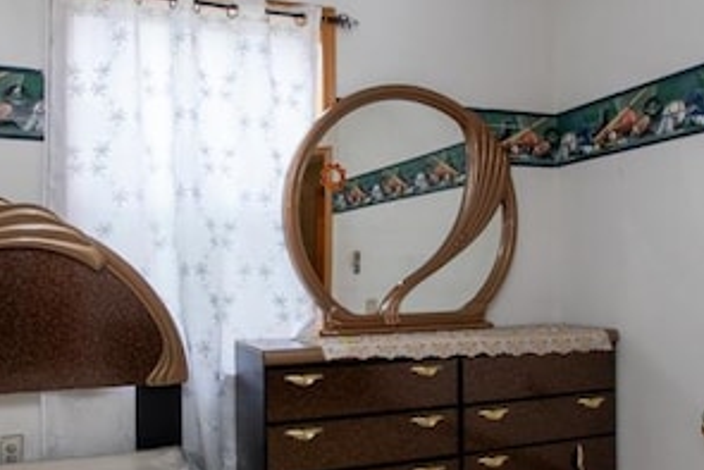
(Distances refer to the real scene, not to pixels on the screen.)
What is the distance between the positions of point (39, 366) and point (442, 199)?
175 cm

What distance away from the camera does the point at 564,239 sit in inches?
122

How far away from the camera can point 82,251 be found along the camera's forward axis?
2085mm

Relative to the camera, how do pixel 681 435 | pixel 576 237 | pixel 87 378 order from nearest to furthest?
pixel 87 378 < pixel 681 435 < pixel 576 237

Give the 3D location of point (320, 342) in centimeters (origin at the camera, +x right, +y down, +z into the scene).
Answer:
(-12, 40, 228)

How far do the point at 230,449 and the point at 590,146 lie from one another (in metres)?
2.05

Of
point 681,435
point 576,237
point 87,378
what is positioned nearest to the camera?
point 87,378

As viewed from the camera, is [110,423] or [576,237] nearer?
[110,423]

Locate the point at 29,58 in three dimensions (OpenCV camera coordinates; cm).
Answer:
(-115, -62, 222)

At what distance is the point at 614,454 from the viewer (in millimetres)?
2725

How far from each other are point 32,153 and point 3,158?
0.31ft

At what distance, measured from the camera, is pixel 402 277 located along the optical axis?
2.71m

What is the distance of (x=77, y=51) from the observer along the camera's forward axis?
225 centimetres

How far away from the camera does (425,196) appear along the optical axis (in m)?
2.81

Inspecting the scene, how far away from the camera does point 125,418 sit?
2.23 meters

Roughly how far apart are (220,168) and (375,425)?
1.13 meters

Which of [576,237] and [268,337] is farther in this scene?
[576,237]

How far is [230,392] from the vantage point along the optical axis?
242 cm

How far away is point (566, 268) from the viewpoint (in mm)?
3070

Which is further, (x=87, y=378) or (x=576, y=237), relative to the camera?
(x=576, y=237)

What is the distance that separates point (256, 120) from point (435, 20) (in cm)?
100

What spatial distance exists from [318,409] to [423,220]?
1.00 m

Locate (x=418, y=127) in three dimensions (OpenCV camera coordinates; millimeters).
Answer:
(284, -464, 2810)
